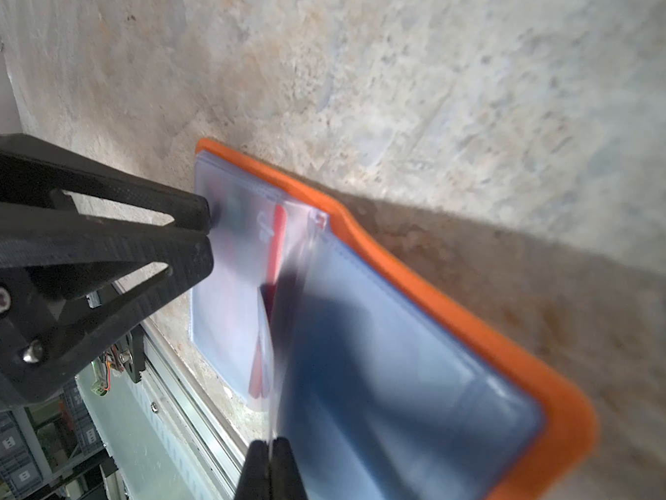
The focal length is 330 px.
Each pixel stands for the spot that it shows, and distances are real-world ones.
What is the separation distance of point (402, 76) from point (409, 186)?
2.4 centimetres

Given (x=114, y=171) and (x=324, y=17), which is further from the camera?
(x=114, y=171)

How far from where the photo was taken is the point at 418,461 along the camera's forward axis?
84 millimetres

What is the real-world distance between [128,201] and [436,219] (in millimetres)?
109

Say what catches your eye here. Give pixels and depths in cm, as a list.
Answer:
- red card (278, 235): 11.2 cm

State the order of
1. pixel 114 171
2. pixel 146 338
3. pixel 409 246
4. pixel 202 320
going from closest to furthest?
1. pixel 409 246
2. pixel 114 171
3. pixel 202 320
4. pixel 146 338

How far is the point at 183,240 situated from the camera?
4.04 inches

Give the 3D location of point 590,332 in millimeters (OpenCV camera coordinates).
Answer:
(49, 16, 77)

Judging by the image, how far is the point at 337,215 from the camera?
99 millimetres

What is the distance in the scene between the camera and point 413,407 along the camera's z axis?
0.083 m

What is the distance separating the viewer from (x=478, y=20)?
7.5cm

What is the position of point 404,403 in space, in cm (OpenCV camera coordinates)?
(1.6, 3.5, 8.4)

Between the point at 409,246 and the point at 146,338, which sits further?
the point at 146,338

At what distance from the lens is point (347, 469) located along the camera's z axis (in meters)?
0.102

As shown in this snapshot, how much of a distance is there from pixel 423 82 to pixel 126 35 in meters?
0.158

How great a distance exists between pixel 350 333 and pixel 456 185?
4.3 cm

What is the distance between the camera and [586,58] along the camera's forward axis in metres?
0.068

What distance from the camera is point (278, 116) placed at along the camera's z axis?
0.362 ft
